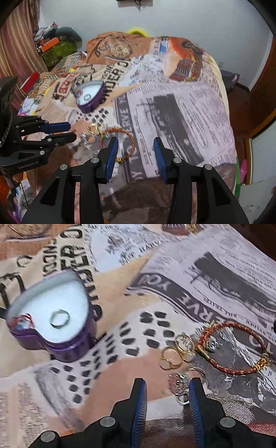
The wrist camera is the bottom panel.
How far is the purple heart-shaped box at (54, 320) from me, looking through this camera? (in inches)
Roughly 7.6 in from the viewpoint.

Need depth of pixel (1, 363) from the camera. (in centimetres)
Somewhere near 18.7 cm.

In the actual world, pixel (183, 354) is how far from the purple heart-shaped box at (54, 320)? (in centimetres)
13.2 cm

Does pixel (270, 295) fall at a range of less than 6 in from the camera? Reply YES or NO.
NO

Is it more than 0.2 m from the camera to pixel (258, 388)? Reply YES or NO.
NO

